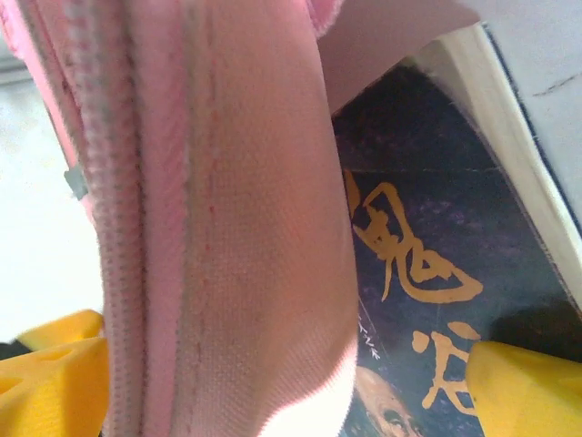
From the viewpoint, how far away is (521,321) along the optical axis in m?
0.085

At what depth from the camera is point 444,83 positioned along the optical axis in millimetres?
78

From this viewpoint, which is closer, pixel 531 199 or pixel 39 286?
pixel 531 199

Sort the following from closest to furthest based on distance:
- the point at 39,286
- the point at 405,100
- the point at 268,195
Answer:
the point at 268,195
the point at 405,100
the point at 39,286

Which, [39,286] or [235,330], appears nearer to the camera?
[235,330]

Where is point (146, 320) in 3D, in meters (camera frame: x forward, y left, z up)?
(0.066, 0.027, -0.018)

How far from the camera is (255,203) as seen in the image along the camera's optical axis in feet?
0.214

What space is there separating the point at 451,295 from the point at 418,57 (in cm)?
6.2

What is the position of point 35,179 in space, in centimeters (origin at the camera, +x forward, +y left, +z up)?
(56.6, 40.7, 6.7)

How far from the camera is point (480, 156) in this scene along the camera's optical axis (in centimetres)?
7.8

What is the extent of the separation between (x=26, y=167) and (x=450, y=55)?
0.668m

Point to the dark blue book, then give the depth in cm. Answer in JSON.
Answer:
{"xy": [427, 274], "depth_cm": 10.2}

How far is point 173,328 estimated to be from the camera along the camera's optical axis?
0.065 m

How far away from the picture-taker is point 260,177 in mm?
65

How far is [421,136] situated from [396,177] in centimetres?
1.4

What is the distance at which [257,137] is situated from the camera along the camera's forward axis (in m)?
0.062

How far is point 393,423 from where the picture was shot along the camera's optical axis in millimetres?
149

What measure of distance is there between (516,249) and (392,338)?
0.061m
